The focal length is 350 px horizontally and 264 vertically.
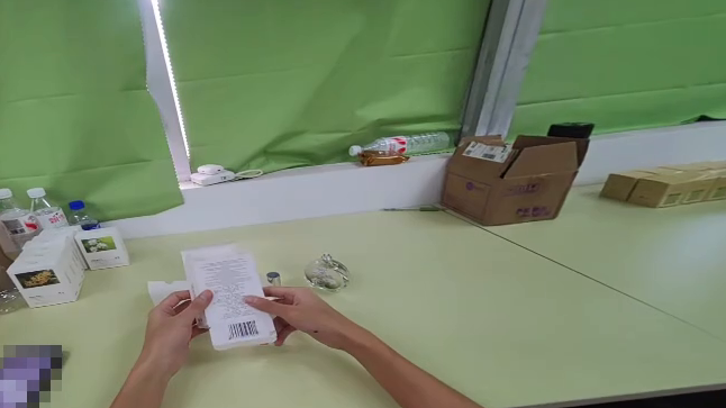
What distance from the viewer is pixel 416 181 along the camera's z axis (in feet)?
2.979

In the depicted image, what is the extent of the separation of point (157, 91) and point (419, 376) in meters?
0.743

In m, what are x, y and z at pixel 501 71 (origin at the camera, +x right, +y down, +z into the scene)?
(0.252, -0.356, 0.934)

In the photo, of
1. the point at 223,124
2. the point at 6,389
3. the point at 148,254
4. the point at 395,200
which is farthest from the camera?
the point at 395,200

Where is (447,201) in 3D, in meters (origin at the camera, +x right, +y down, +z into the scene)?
(0.170, -0.003, 0.940)

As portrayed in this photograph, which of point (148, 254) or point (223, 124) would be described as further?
point (223, 124)

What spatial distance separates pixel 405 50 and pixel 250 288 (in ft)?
2.338

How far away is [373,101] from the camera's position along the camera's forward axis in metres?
0.853

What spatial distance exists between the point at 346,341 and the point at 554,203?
0.643 metres

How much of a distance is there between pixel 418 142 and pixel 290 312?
68.0 cm

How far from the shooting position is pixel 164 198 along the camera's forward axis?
681 millimetres

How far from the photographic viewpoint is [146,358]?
30.6 centimetres

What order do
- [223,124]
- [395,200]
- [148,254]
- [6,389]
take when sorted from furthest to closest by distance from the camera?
1. [395,200]
2. [223,124]
3. [148,254]
4. [6,389]

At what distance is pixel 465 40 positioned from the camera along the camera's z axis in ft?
2.965

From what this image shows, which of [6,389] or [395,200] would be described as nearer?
[6,389]

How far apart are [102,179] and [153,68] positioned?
0.311 metres

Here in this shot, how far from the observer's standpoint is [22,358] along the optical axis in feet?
0.947

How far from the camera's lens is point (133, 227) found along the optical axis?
28.84 inches

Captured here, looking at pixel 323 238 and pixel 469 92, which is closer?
pixel 323 238

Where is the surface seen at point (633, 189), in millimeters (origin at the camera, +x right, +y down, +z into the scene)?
(508, -29, 1011)

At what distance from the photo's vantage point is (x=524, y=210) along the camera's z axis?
0.873m

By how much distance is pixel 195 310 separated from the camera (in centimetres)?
36.7

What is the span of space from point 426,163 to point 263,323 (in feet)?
2.112
